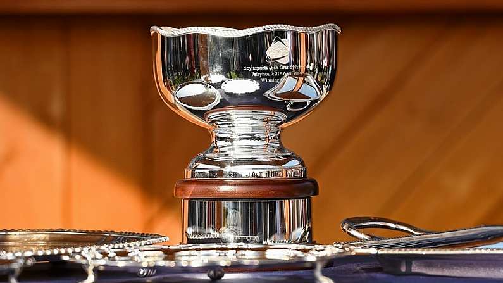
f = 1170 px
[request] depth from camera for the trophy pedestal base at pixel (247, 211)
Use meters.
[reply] 1.47 meters
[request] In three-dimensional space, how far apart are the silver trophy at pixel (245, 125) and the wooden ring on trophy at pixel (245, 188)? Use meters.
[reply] 0.11 meters
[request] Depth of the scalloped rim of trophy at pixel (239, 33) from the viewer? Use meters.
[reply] 1.48 meters
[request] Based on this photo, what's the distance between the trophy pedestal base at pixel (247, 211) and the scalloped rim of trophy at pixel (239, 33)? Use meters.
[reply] 0.22 meters
